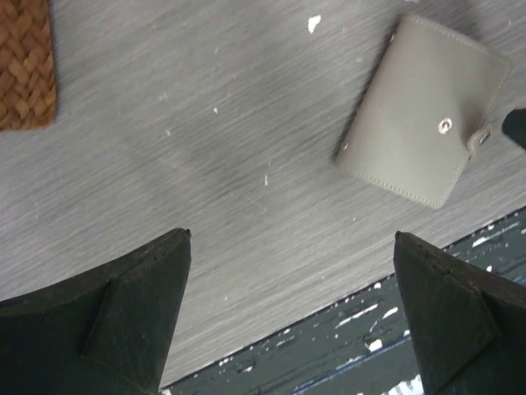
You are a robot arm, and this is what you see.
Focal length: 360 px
If the card holder at (418, 132) is the target, which direction of camera turn would correct the aim, right or left?
Answer: right
Would turning the camera left swing it toward or away from the card holder at (418, 132)?
Answer: away from
